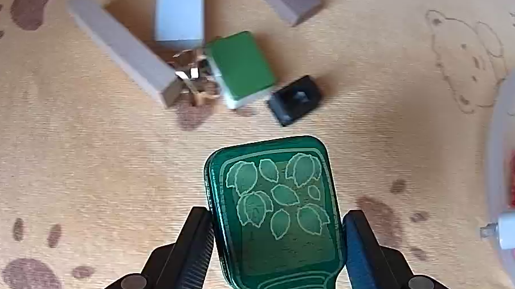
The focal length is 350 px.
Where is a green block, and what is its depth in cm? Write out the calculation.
Location: (241, 70)
Edges: (216, 78), (264, 57)
Span in pixels = sqrt((264 - 216)^2 + (78 - 57)^2) = 52 px
Real span: about 3.1 cm
Depth = focal length * real span / span in pixels = 350 * 3.1 / 52 = 20.9 cm
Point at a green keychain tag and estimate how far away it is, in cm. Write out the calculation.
Location: (273, 206)
Edges: (217, 245), (339, 222)
Span in pixels = sqrt((339 - 217)^2 + (245 - 222)^2) = 124 px
Real span: about 4.2 cm
Depth = focal length * real span / span in pixels = 350 * 4.2 / 124 = 11.9 cm
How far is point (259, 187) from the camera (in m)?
0.113
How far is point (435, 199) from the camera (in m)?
0.226
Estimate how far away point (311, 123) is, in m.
0.221
